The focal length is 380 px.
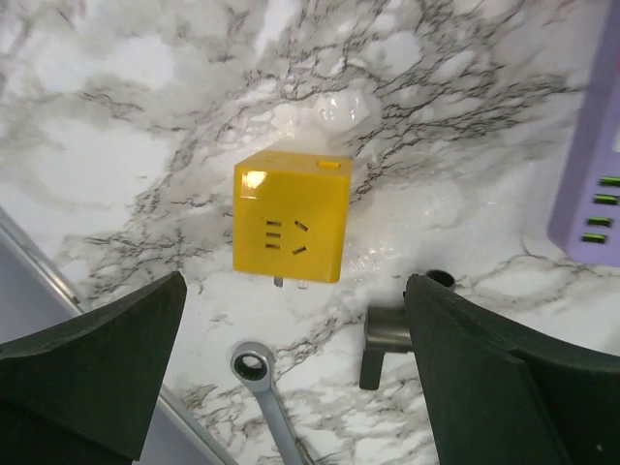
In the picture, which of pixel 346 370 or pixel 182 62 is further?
pixel 346 370

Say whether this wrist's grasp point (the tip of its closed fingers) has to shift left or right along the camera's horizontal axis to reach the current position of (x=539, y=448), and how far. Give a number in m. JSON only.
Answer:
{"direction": "right", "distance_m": 0.047}

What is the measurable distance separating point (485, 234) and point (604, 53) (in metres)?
0.114

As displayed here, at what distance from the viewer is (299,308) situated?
0.281m

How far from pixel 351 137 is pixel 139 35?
0.468 ft

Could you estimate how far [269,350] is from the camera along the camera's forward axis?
0.973ft

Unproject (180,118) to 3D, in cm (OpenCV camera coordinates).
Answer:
(-8.5, -7.6, 24.2)

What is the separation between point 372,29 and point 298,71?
0.155ft

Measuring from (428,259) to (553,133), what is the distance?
10.4 centimetres

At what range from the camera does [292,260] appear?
201 mm

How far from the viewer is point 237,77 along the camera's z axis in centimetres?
22.9

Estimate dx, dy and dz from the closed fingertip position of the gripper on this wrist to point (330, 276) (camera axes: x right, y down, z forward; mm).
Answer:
(16, 2, 53)

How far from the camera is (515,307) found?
0.258 meters

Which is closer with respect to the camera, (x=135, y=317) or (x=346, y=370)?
(x=135, y=317)

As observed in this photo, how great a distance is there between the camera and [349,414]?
31.0 cm

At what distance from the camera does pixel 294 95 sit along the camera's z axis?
0.229 metres

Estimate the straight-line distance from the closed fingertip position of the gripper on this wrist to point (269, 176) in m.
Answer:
0.063

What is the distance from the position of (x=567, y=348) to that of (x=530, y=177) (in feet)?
0.588

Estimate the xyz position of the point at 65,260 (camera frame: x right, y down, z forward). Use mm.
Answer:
(-192, 18, 292)

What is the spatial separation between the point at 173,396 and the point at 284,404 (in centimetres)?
9.9

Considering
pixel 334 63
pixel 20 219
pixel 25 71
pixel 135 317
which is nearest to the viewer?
pixel 135 317

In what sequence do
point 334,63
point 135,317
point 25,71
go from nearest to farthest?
point 135,317 < point 334,63 < point 25,71

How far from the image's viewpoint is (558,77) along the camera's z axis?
0.681 feet

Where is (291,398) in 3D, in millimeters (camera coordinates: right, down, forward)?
(-18, 133, 312)

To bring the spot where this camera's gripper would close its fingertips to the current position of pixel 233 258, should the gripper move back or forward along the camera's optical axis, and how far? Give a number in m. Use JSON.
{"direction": "forward", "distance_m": 0.057}

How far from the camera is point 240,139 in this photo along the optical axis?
0.242m

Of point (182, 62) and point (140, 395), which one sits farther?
point (182, 62)
